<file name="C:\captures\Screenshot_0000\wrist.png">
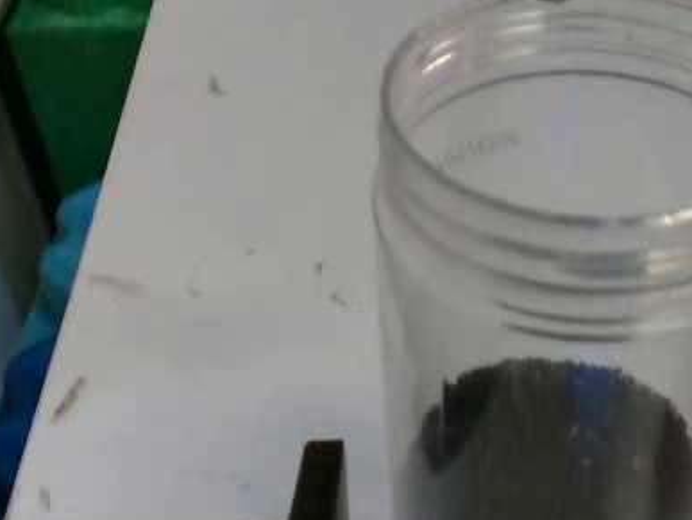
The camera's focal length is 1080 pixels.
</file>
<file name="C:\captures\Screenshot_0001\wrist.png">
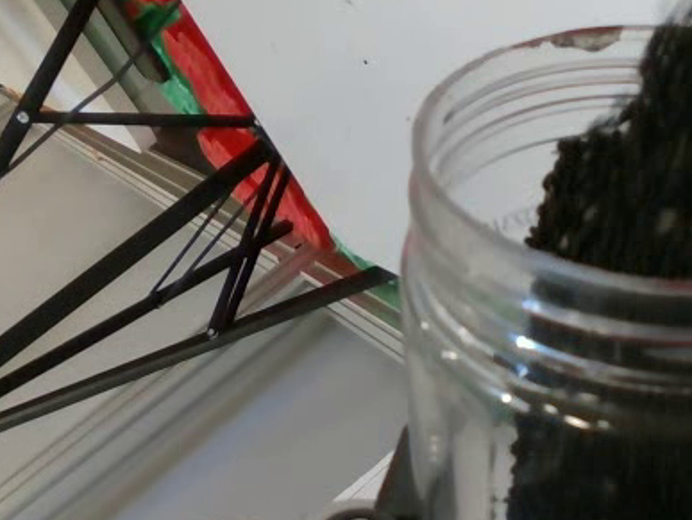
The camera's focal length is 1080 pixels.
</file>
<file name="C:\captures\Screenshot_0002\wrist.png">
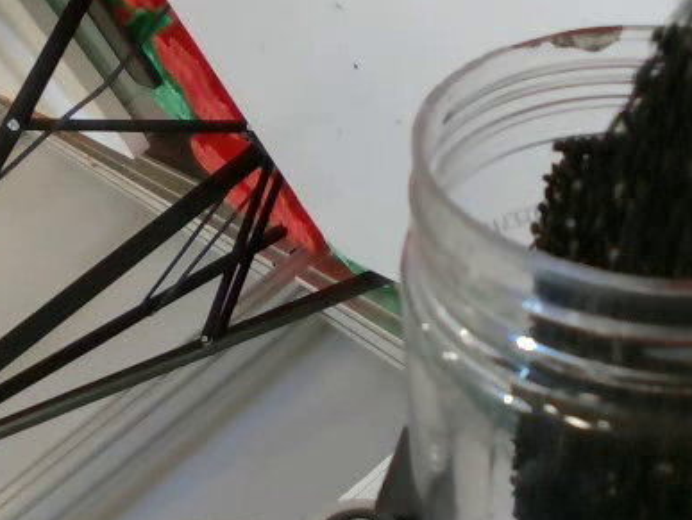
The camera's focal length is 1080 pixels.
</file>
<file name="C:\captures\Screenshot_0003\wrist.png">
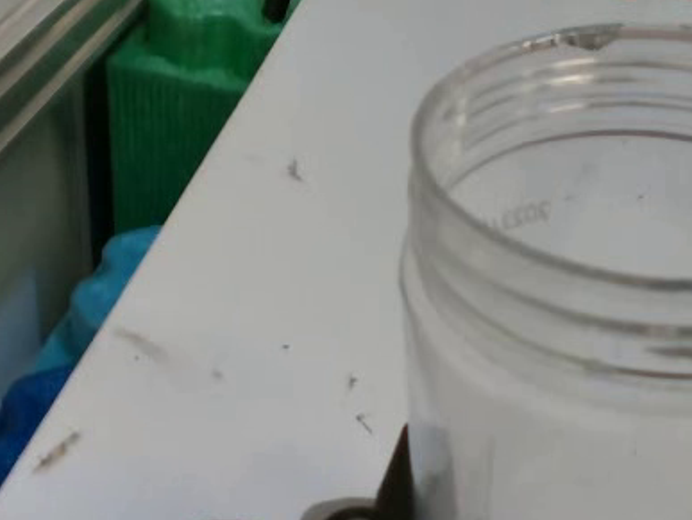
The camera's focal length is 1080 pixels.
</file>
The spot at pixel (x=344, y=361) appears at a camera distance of 38.0 cm.
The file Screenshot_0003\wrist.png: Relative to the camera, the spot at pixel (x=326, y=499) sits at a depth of 33.1 cm.
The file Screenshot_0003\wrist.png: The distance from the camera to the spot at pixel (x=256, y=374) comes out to 37.1 cm.
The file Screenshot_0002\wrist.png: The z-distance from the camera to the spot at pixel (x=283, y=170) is 80.5 cm.
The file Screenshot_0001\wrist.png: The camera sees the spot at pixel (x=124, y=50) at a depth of 120.4 cm.
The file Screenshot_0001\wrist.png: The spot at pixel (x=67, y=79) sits 132.0 cm from the camera.
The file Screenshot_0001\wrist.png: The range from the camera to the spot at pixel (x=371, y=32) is 52.7 cm.
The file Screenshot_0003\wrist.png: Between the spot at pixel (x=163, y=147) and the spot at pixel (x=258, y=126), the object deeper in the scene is the spot at pixel (x=163, y=147).
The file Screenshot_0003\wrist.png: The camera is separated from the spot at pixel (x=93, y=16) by 64.3 cm.
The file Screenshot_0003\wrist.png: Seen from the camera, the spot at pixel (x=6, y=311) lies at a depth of 79.4 cm.
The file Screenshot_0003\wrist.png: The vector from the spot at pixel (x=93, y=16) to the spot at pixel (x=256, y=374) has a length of 34.8 cm.
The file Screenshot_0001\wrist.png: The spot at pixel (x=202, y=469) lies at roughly 105.9 cm from the camera.
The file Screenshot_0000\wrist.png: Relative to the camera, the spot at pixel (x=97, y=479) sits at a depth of 33.4 cm.
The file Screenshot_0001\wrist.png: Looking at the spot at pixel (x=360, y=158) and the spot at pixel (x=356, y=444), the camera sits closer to the spot at pixel (x=360, y=158).
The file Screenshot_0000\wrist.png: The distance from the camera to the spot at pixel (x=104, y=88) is 73.4 cm.
